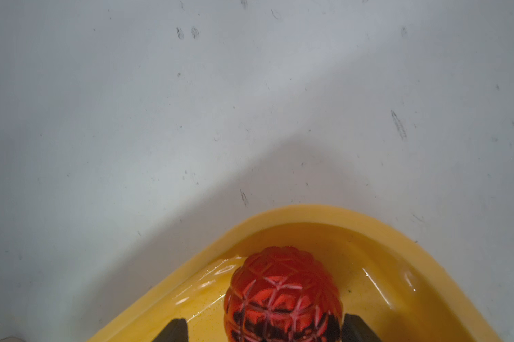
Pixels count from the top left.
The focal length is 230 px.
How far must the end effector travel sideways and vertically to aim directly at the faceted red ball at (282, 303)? right 1.0 centimetres, up 1.4 centimetres
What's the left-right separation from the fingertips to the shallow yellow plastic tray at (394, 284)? right 7.6 centimetres
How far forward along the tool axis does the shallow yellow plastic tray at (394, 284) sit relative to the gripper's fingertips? ~3.0 centimetres
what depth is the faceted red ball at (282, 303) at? ~8.9 centimetres
